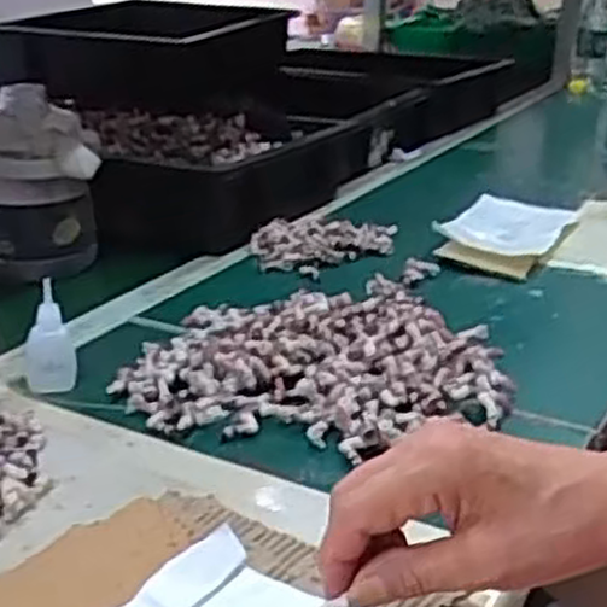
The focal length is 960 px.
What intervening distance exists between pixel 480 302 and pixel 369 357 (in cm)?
21.4

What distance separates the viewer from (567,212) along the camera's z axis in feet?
3.676

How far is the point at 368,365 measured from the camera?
2.293 feet

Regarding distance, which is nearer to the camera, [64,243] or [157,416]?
[157,416]

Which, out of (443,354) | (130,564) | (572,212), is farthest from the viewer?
(572,212)

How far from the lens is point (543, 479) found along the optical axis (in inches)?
14.80

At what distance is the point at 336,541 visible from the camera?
1.283 feet

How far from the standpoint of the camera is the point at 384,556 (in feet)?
1.286

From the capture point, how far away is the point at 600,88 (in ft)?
6.307

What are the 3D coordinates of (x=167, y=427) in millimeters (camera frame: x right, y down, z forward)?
(-92, 84, 640)

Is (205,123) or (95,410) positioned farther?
(205,123)

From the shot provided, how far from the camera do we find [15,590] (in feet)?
1.535

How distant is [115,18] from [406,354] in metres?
1.091

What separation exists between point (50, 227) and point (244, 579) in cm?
56.8

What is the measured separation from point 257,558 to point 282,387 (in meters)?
0.207

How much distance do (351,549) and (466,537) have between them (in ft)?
0.155

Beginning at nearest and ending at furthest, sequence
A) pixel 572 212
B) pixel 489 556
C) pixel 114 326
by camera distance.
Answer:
pixel 489 556 < pixel 114 326 < pixel 572 212

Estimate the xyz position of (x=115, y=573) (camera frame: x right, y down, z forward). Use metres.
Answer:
(-0.097, 0.139, 0.485)

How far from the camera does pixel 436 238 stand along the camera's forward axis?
1009 mm

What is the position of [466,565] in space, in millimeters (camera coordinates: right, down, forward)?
(64, 104, 377)

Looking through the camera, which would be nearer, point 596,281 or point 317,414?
point 317,414

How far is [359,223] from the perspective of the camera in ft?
3.388

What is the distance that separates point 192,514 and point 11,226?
0.512 metres
